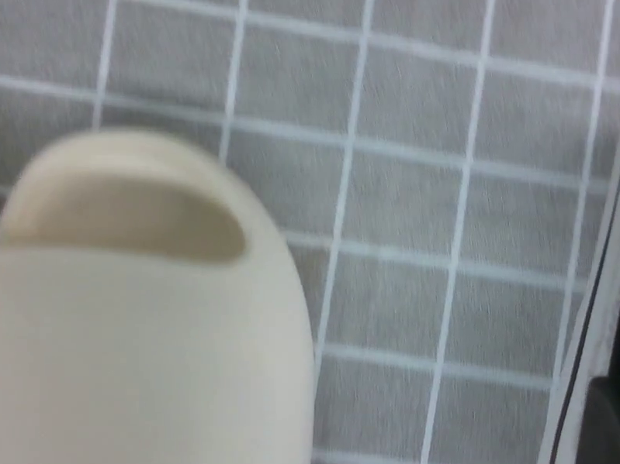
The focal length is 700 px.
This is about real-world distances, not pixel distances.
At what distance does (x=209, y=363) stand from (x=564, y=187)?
16.3 centimetres

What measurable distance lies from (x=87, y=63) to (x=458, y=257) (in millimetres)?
166

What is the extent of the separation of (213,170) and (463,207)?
0.102 meters

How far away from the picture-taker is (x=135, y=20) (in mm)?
287

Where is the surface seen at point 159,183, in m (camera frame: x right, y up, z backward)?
(-0.053, 0.017, -0.257)

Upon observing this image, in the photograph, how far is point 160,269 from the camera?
0.753 feet

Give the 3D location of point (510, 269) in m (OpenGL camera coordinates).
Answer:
(0.083, -0.015, -0.284)

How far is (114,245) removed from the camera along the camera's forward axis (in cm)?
24.3

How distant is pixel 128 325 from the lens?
0.216 meters

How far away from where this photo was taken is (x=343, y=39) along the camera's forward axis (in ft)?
0.942

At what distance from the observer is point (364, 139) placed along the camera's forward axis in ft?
0.936

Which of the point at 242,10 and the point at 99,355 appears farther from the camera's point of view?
the point at 242,10

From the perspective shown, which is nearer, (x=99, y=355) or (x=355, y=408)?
(x=99, y=355)

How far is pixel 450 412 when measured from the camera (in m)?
0.281

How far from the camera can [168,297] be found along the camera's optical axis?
0.734 feet

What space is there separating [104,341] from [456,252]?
0.142 m

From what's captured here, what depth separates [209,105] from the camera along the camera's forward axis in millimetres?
285

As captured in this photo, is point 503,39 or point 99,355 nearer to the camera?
point 99,355

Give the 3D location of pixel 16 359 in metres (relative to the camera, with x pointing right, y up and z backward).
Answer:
(-0.086, -0.038, -0.214)

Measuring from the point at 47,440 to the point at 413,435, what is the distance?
141 millimetres

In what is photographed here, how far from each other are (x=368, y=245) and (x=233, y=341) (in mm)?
81
